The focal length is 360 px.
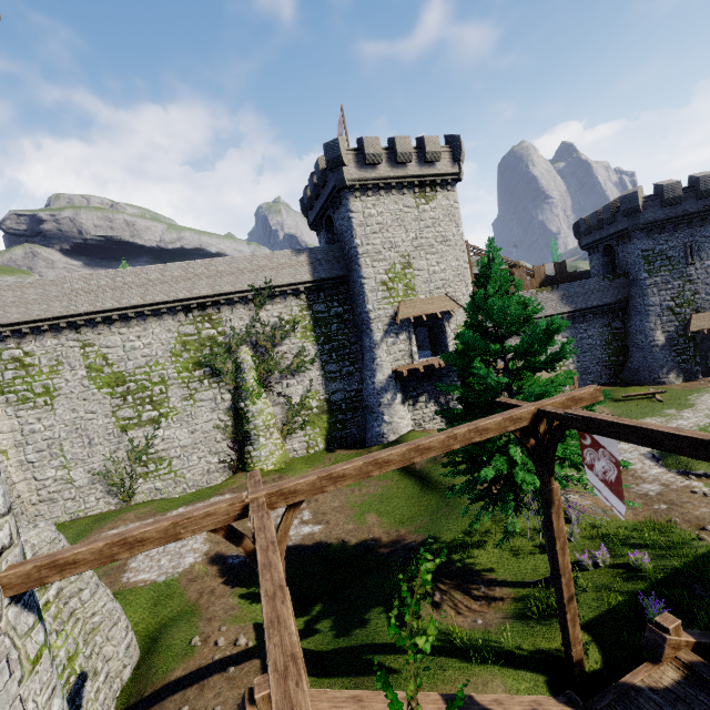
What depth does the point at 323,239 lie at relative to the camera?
33656 mm

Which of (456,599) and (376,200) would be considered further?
(376,200)

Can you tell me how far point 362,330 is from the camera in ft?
94.1

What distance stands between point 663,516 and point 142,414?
97.2ft

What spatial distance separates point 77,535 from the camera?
810 inches

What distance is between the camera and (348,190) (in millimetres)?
26359

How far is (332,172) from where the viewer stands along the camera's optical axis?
1038 inches

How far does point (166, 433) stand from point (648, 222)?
139 feet

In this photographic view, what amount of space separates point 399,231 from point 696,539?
2377cm

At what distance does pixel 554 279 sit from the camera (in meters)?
33.4

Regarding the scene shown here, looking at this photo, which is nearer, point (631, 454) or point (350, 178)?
point (631, 454)

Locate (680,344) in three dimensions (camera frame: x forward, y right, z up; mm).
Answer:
(31391, 28791, 932)

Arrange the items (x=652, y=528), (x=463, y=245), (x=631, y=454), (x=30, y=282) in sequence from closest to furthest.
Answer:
(x=652, y=528)
(x=631, y=454)
(x=30, y=282)
(x=463, y=245)

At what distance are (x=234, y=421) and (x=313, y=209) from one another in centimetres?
2027

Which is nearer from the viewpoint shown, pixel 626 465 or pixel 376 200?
pixel 626 465

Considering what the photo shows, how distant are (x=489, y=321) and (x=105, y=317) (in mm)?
25145

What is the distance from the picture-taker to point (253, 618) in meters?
12.9

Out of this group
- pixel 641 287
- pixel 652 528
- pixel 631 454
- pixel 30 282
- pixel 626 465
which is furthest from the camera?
pixel 641 287

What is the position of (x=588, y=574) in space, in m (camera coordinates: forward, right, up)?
(11.78, 7.75, -7.27)

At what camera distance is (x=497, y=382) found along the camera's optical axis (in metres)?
10.6

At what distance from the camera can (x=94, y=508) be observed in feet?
79.6

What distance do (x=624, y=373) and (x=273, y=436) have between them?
33.1 metres

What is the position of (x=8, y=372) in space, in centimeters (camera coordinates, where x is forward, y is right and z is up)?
(2261, -2208, -110)
